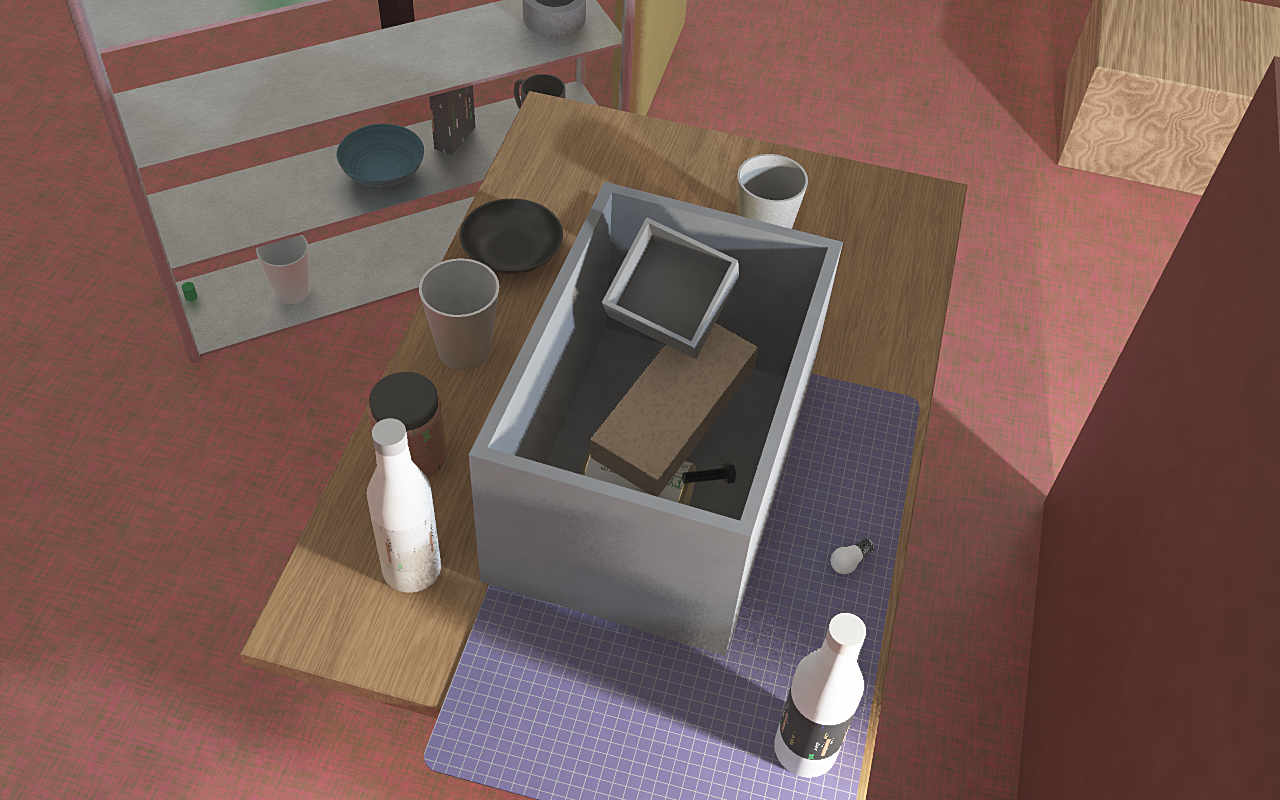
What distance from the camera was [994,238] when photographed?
8.616 feet

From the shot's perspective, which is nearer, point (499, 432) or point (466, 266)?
point (499, 432)

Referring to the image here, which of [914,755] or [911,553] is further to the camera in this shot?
[911,553]

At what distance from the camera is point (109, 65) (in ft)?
9.27

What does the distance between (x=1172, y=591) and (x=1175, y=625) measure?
50mm

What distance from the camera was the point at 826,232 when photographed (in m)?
1.69

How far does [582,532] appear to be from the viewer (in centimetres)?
120.9

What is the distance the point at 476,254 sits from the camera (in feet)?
5.30

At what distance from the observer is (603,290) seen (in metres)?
1.48

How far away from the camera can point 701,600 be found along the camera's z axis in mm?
1235

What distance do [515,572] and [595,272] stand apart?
33.6 centimetres

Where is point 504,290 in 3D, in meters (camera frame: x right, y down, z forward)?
(-0.164, -0.133, 1.595)

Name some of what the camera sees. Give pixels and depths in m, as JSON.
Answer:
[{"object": "cup", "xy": [461, 297], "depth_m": 1.514}]

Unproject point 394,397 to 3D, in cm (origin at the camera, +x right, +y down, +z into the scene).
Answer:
(-25.2, -0.3, 135.1)

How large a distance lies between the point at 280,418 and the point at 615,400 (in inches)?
38.32

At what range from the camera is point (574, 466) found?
4.698ft

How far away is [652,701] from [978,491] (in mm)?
1132

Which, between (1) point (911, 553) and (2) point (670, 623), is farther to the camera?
(1) point (911, 553)
